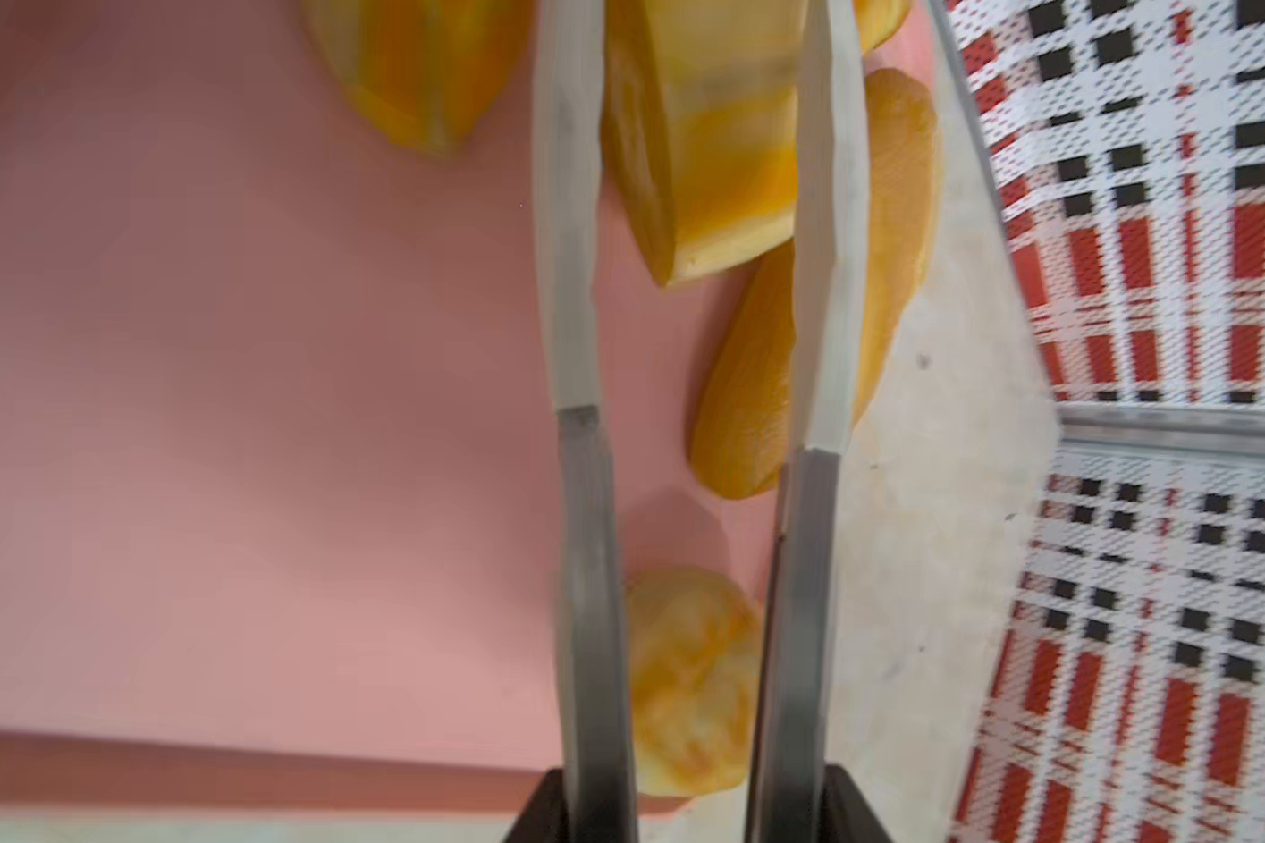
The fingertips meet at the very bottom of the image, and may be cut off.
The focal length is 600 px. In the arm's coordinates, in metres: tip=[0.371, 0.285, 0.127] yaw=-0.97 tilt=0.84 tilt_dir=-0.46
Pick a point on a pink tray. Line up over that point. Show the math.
Pink tray: pixel (186, 405)
Spot straight below the gripper: (411, 627)
Gap right in the image ≈ -0.046 m
Gap up in the image ≈ 0.058 m
Image right, in the arm's axes = (cos(yaw), sin(yaw)) = (cos(-0.97), sin(-0.97)) = (0.565, -0.825)
Image up, in the arm's axes = (-sin(yaw), cos(yaw)) = (0.825, 0.565)
Move = gap right × image right + gap up × image up = -0.046 × (0.565, -0.825) + 0.058 × (0.825, 0.565) = (0.022, 0.071) m
Target = tip + move = (0.371, 0.285) + (0.022, 0.071) = (0.393, 0.356) m
Length of the move = √(0.022² + 0.071²) = 0.074 m
Already lined up (within 0.02 m)? 0.074 ≥ 0.02, so no
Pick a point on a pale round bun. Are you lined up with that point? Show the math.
Pale round bun: pixel (687, 684)
Spot straight below the gripper: (411, 627)
Gap right in the image ≈ 0.073 m
Gap up in the image ≈ -0.027 m
Image right, in the arm's axes = (cos(yaw), sin(yaw)) = (cos(-0.97), sin(-0.97)) = (0.565, -0.825)
Image up, in the arm's axes = (-sin(yaw), cos(yaw)) = (0.825, 0.565)
Move = gap right × image right + gap up × image up = 0.073 × (0.565, -0.825) + (-0.027) × (0.825, 0.565) = (0.019, -0.075) m
Target = tip + move = (0.371, 0.285) + (0.019, -0.075) = (0.390, 0.210) m
Length of the move = √(0.019² + (-0.075)²) = 0.077 m
Lined up (within 0.02 m)? 0.077 ≥ 0.02, so no
